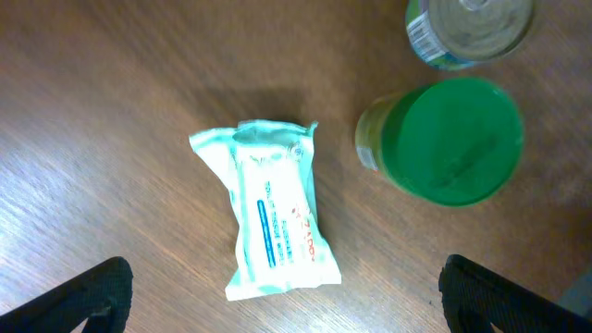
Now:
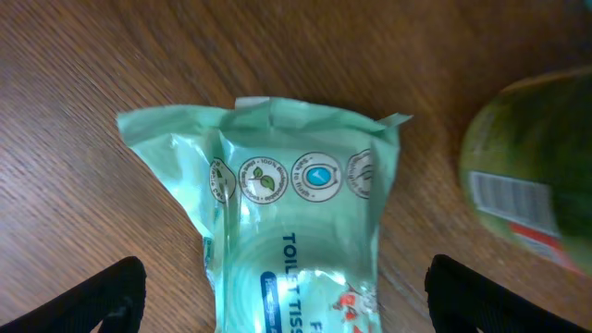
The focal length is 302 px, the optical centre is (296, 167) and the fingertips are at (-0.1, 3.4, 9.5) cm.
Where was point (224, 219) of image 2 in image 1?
[238, 179]
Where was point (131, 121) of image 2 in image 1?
[195, 138]
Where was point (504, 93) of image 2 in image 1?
[371, 105]
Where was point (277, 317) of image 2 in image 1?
[265, 220]
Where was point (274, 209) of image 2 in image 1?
[259, 173]
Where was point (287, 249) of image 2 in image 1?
[267, 189]
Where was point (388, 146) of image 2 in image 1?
[308, 138]
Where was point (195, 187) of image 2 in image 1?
[224, 166]
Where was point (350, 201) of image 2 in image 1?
[291, 165]
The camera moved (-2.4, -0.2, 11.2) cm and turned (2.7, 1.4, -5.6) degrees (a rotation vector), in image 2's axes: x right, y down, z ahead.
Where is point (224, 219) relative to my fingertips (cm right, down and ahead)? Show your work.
In image 1: (238, 179)
Lens distortion: small
Without the rotation = (238, 179) rotated by (-2.7, -1.4, 5.6) degrees = (229, 187)
Shift in y = 187 - 219 = -32 px
Pixels from centre = 187 - 167 = 20 px
Depth = (focal length * move down - pixels from centre * move ahead) / shift = (302 * (-0.2) - 20 * 11.2) / (-32) = (-60.4 - 224) / (-32) = -284.4 / (-32) = 8.9 cm
Right of the camera = (x - centre x) * depth / focal length = (224 - 296) * 8.9 / 302 = -2.1 cm
Down from the camera = (y - centre y) * depth / focal length = (219 - 167) * 8.9 / 302 = 1.5 cm
From the fingertips = (right, down, depth) - fingertips = (-2.1, 1.5, 8.9) - (-0.1, 3.4, 9.5) = (-2.0, -1.9, -0.6) cm
Between the fingers? no
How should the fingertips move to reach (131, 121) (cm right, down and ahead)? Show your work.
In image 1: (195, 138)
Lens distortion: small
Without the rotation = (195, 138) rotated by (-2.7, -1.4, 5.6) degrees = (190, 142)
Shift in x = 190 - 131 = 59 px
Pixels from centre = 190 - 296 = -106 px
Depth = (focal length * move right - pixels from centre * move ahead) / shift = (302 * (-2.4) - (-106) * 11.2) / 59 = (-724.8 - (-1187.2)) / 59 = 462.4 / 59 = 7.8 cm
Right of the camera = (x - centre x) * depth / focal length = (131 - 296) * 7.8 / 302 = -4.3 cm
Down from the camera = (y - centre y) * depth / focal length = (121 - 167) * 7.8 / 302 = -1.2 cm
From the fingertips = (right, down, depth) - fingertips = (-4.3, -1.2, 7.8) - (-0.1, 3.4, 9.5) = (-4.2, -4.6, -1.7) cm
Between the fingers? no
